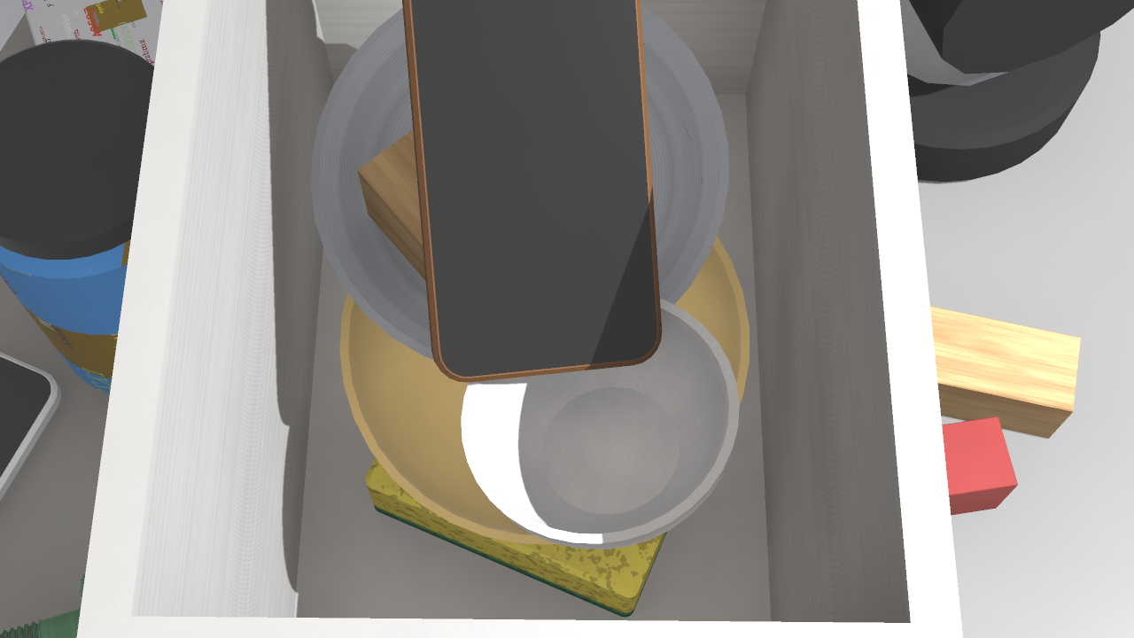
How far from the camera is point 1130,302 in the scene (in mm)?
620

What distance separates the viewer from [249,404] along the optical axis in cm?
47.5

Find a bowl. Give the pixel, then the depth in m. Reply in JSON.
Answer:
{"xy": [607, 441], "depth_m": 0.483}

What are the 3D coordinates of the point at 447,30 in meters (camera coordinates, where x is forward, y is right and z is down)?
(0.444, -0.035, -0.084)

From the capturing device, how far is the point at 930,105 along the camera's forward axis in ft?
2.022

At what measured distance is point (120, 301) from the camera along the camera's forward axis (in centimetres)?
51.1

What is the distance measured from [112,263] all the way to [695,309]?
203 millimetres

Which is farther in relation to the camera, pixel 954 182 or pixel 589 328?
pixel 954 182

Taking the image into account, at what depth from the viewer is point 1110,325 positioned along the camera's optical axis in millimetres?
616

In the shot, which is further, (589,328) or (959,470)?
(959,470)

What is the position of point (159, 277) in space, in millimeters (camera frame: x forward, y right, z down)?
(377, -101, -10)

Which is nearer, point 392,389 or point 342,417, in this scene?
point 392,389

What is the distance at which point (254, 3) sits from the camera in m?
0.476

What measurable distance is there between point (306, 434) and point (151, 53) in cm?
17.6

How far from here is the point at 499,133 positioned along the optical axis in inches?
17.72

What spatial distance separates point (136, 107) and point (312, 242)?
11.6 centimetres

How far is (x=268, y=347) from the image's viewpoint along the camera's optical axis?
50.6 cm

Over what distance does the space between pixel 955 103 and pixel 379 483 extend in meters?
0.278
